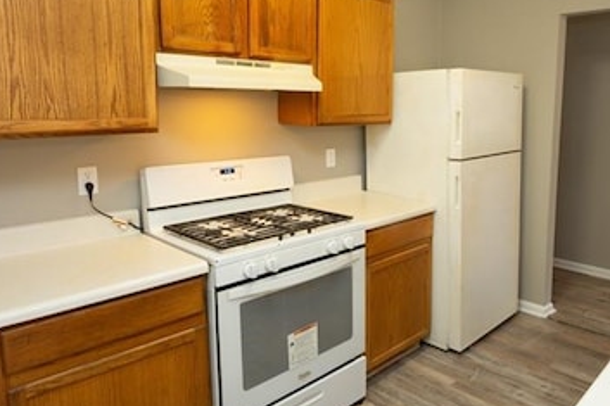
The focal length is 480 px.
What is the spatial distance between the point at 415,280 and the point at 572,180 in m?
2.12

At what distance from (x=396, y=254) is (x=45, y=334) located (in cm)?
154

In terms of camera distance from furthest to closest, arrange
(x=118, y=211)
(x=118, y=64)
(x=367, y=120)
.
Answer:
(x=367, y=120) > (x=118, y=211) > (x=118, y=64)

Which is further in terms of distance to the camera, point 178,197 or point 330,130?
point 330,130

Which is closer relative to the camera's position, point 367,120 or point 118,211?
point 118,211

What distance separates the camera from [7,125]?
1741 millimetres

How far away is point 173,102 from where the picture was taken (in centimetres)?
235

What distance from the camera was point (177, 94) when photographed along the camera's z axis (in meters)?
2.34

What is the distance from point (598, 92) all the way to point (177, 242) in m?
3.39

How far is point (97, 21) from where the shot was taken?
1823 millimetres

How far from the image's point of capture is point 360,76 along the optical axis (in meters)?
2.58

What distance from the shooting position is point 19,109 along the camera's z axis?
1753 millimetres

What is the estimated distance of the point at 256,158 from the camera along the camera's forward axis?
265 centimetres

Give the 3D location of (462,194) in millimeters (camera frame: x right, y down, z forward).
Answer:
(887, -47, 2581)

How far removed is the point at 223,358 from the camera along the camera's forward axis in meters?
1.94

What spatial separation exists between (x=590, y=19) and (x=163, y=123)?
332 cm

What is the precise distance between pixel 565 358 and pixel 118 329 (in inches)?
91.7

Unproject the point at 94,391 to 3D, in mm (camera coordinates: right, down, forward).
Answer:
(-632, 582, 1738)

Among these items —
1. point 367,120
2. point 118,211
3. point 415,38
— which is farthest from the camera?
point 415,38

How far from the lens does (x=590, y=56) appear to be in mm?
3510

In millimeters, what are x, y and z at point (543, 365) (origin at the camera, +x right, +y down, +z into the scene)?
(1355, 924, 2593)

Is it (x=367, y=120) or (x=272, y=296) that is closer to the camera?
(x=272, y=296)

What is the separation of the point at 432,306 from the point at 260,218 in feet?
3.94
